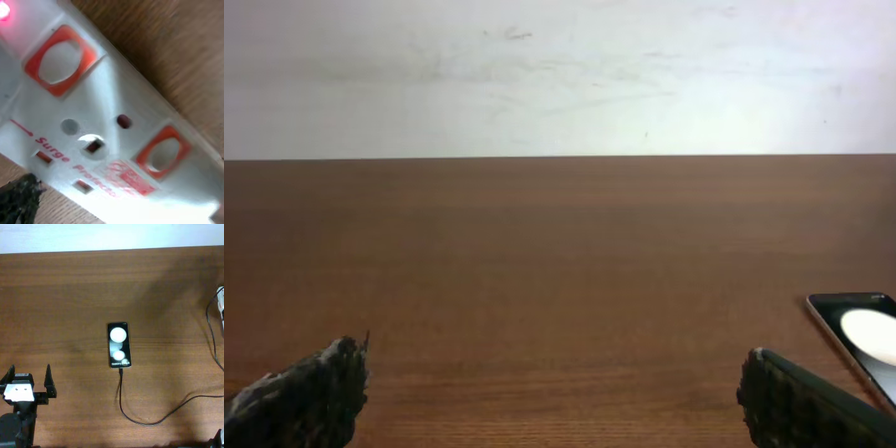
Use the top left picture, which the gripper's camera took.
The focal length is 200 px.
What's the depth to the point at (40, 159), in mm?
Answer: 94mm
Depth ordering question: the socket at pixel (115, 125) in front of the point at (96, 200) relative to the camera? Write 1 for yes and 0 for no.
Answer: 1
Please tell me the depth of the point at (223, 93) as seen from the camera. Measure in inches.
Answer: 3.6in
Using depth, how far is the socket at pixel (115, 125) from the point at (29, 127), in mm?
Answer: 34mm
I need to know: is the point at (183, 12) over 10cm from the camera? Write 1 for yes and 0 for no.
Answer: 0
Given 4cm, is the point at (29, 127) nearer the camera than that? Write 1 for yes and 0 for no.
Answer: 0
